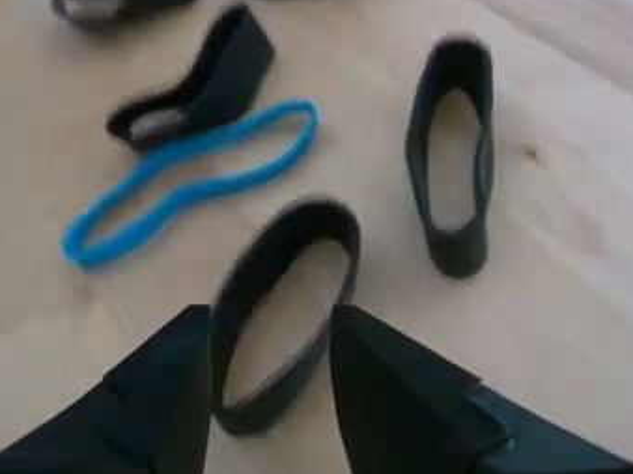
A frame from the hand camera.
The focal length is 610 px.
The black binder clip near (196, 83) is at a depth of 17.1 cm.
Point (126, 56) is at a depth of 20.3 cm.
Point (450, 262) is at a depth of 14.5 cm.
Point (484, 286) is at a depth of 14.6 cm.
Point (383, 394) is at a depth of 8.3 cm.
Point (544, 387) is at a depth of 13.4 cm.
